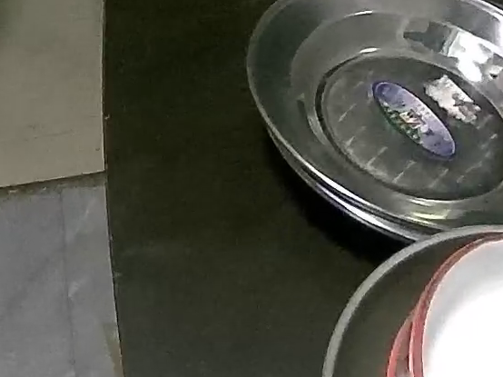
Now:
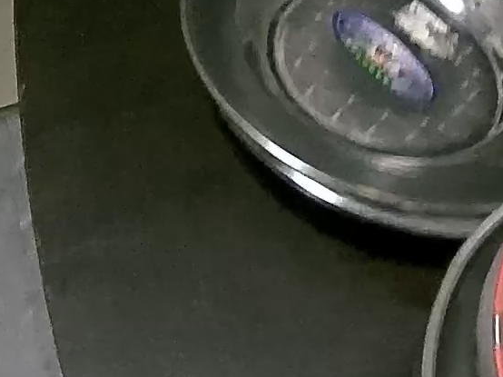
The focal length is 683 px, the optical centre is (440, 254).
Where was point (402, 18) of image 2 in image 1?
[432, 89]
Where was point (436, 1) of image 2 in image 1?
[460, 74]
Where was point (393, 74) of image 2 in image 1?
[421, 133]
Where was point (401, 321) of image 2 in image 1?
hidden
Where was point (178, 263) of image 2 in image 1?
[227, 268]
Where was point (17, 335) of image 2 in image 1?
out of view
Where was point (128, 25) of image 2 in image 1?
[197, 79]
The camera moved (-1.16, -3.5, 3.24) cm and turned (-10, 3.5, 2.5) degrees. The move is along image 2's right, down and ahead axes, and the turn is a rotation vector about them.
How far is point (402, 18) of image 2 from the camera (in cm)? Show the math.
Match in image 1: (432, 89)
Lens distortion: too large to triangulate
Depth by eye ≈ 25.9 cm
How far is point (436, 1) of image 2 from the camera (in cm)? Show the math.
Match in image 1: (460, 74)
Lens distortion: too large to triangulate
Depth by eye ≈ 26.9 cm
